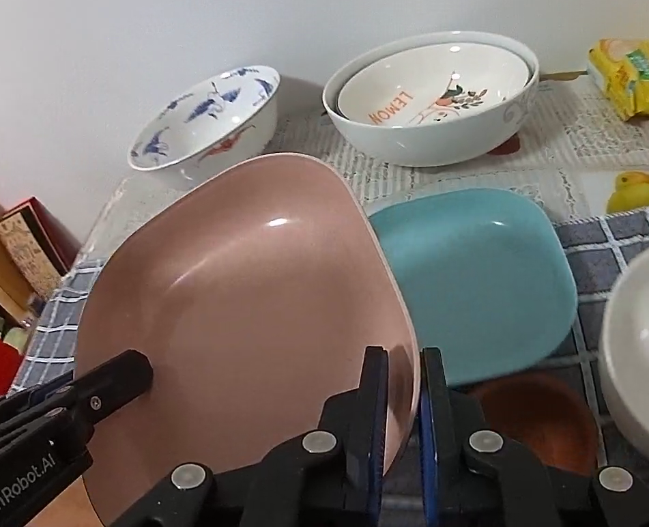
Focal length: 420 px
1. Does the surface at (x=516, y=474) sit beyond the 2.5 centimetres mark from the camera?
yes
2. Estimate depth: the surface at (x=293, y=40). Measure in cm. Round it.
44 centimetres
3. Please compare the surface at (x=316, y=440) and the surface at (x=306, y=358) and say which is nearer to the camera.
the surface at (x=316, y=440)
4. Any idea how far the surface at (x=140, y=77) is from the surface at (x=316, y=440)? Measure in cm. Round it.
56 centimetres
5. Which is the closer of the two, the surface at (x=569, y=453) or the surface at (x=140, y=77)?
the surface at (x=569, y=453)
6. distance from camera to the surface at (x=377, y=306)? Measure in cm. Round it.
14 centimetres
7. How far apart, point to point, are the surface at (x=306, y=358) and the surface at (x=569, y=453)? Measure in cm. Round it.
13 centimetres
